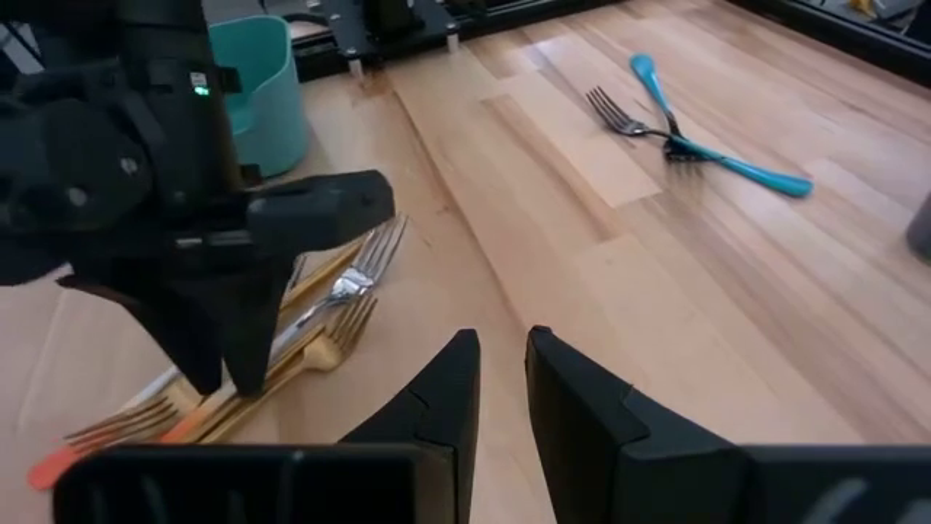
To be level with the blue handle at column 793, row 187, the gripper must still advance 8.4 inches.
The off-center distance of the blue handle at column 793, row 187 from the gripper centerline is 8.2 inches right.
